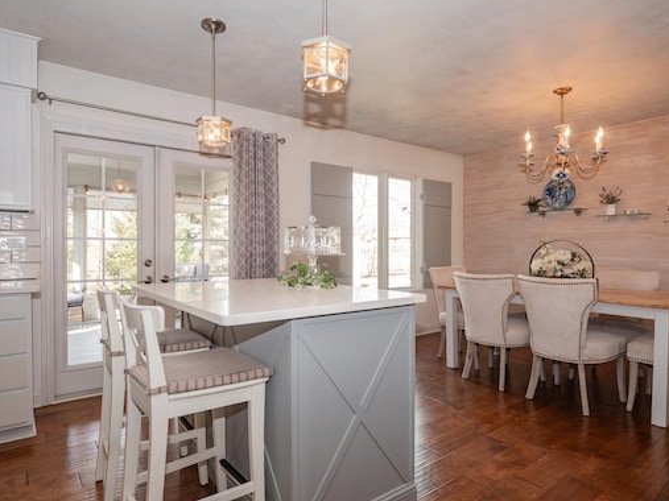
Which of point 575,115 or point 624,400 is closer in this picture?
point 624,400

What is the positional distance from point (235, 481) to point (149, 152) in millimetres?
2738

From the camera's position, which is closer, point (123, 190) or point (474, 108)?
point (123, 190)

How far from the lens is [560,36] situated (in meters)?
2.66

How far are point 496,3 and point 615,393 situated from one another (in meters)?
3.02

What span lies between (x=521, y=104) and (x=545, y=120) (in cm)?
65

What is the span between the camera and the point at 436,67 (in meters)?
3.14

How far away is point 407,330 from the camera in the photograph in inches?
73.6

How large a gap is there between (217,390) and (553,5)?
2624mm

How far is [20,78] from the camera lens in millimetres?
2672

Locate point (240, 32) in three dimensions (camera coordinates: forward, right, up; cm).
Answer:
(265, -59, 137)

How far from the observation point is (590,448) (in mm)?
2395

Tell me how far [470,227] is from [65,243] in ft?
16.1

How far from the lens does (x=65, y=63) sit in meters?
3.09

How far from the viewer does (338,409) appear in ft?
5.34

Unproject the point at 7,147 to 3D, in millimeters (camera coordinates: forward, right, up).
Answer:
(2632, -2055, 649)

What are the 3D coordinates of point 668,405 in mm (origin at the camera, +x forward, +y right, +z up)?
(2665, 2155, -1002)

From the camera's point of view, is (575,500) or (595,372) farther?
(595,372)

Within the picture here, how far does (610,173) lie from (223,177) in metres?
4.14

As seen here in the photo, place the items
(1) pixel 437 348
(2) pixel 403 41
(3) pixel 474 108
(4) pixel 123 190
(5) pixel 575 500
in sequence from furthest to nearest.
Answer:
(1) pixel 437 348 → (3) pixel 474 108 → (4) pixel 123 190 → (2) pixel 403 41 → (5) pixel 575 500

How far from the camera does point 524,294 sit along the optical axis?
3.12m

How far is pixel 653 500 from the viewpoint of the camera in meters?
1.89

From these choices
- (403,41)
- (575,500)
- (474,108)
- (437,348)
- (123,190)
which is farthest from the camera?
(437,348)
